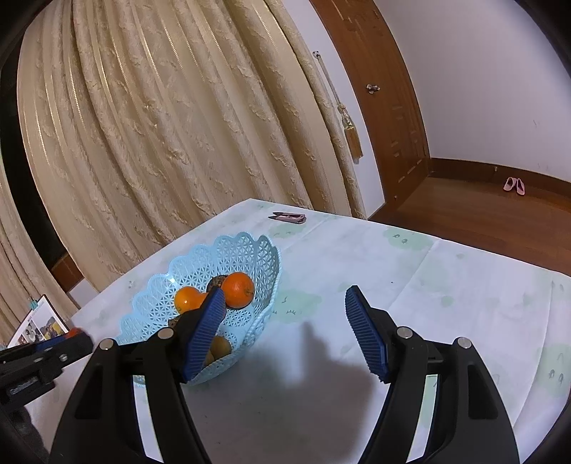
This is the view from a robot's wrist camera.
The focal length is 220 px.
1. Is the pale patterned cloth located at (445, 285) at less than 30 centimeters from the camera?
Yes
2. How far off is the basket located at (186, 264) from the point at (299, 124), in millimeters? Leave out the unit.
731
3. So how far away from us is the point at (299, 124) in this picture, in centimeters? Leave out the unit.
80.1
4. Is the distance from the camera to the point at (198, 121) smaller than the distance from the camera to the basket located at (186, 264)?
No
